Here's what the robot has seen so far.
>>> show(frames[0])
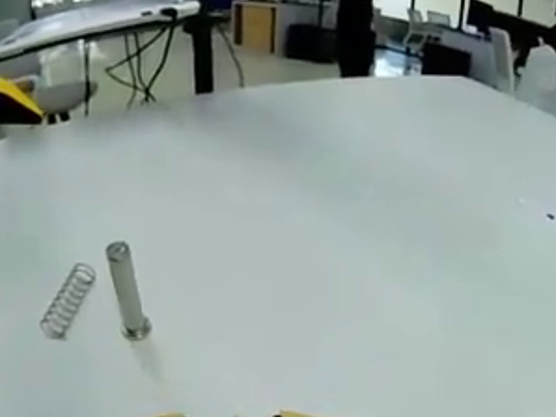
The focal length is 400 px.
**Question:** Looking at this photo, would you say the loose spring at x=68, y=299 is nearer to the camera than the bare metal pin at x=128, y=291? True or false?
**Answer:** False.

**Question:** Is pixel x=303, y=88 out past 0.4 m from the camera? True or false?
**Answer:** True.

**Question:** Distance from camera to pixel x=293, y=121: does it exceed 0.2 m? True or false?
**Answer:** True.

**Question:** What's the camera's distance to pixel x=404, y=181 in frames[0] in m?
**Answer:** 0.388

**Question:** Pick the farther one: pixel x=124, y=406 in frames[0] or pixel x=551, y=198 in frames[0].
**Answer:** pixel x=551, y=198 in frames[0]

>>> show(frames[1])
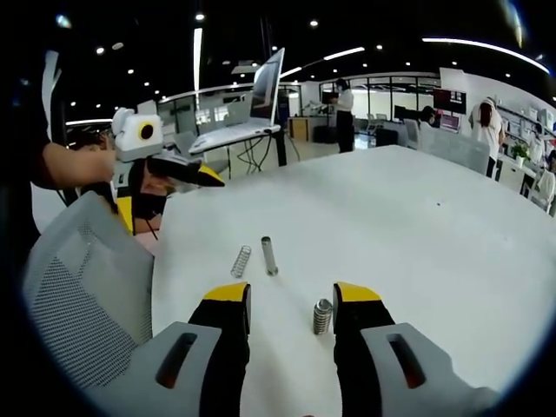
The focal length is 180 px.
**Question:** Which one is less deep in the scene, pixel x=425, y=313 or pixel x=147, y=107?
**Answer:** pixel x=425, y=313

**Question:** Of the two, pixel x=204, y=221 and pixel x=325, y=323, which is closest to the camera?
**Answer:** pixel x=325, y=323

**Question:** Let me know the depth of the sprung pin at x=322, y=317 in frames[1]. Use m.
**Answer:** 0.131

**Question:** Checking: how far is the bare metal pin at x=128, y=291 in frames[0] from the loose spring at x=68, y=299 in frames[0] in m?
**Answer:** 0.061

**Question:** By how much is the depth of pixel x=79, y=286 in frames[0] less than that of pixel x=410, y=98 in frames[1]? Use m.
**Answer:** 3.575

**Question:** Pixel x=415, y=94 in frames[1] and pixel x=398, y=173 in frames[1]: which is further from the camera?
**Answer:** pixel x=415, y=94 in frames[1]

